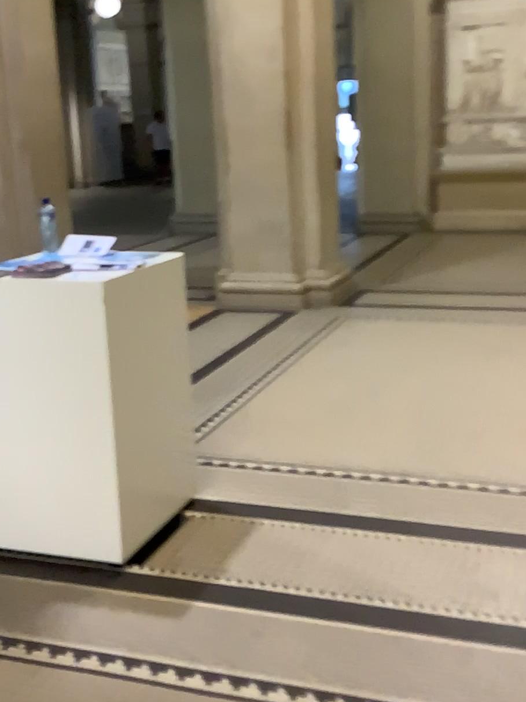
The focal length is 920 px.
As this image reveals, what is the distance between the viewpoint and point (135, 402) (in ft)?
10.4

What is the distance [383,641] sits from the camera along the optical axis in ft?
8.79

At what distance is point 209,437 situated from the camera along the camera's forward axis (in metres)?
4.39

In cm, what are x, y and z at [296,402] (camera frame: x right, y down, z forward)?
(18, 27, 482)

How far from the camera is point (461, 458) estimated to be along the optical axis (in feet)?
13.0

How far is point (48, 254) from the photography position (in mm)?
3304

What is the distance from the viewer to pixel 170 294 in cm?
329

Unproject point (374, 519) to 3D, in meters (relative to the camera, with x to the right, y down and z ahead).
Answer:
(0.41, 0.62, 3.44)

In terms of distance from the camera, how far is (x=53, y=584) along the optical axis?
10.2 feet

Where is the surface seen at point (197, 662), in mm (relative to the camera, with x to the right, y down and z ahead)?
(-182, 860, 2622)

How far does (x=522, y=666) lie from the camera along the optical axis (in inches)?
99.2

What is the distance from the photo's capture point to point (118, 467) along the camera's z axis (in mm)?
3102
